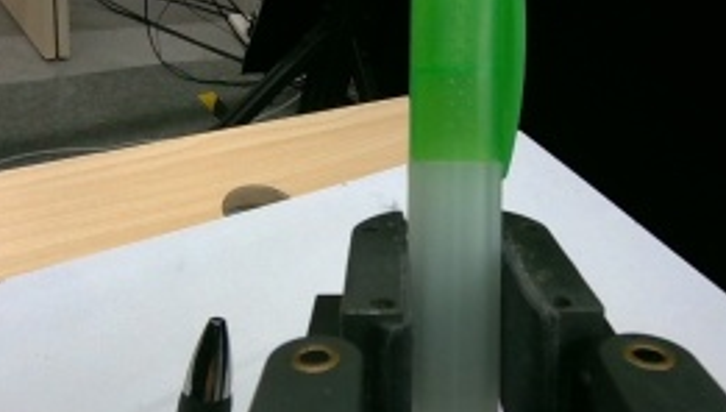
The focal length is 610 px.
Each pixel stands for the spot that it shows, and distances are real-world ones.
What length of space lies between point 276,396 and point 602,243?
405 mm

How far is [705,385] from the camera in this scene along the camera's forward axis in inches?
2.45

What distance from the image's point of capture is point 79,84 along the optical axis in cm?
153.3

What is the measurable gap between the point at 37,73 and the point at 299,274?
1.459 metres

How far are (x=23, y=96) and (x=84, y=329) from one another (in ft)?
4.556

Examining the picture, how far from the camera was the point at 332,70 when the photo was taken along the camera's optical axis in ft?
4.552

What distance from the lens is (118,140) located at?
1.423m

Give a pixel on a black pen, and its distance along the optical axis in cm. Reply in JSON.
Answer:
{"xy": [210, 374], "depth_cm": 10.5}

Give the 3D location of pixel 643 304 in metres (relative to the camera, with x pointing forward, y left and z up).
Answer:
(0.386, -0.185, -0.065)

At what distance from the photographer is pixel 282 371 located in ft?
0.224

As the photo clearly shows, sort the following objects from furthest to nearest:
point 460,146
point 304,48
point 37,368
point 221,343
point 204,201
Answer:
point 304,48
point 204,201
point 37,368
point 221,343
point 460,146

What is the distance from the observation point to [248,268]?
321 mm

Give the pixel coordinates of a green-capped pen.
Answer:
(460,232)

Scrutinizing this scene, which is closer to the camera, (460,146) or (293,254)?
(460,146)

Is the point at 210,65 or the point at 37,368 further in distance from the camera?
the point at 210,65

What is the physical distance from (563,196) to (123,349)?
12.95 inches

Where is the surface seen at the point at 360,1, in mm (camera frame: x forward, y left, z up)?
(1239, 3, 415)

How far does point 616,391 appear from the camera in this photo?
6.3cm

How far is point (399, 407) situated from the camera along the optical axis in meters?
0.075
